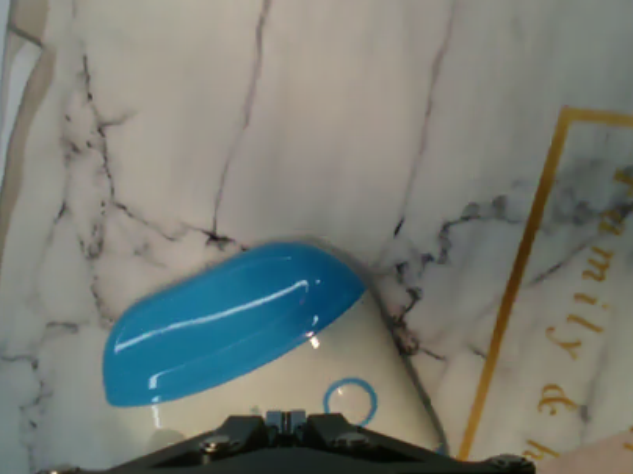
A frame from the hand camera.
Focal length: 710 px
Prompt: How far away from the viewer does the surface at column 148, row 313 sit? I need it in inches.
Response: The surface at column 148, row 313 sits about 14.3 in away.

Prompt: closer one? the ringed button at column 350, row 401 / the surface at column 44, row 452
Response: Going with the ringed button at column 350, row 401.

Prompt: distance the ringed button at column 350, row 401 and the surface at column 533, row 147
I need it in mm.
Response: About 150 mm, straight-line.

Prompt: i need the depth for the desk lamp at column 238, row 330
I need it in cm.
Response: 35.1 cm.

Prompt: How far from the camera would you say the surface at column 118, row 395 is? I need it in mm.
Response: Maybe 374 mm.

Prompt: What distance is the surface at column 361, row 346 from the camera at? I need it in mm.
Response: 347 mm from the camera.

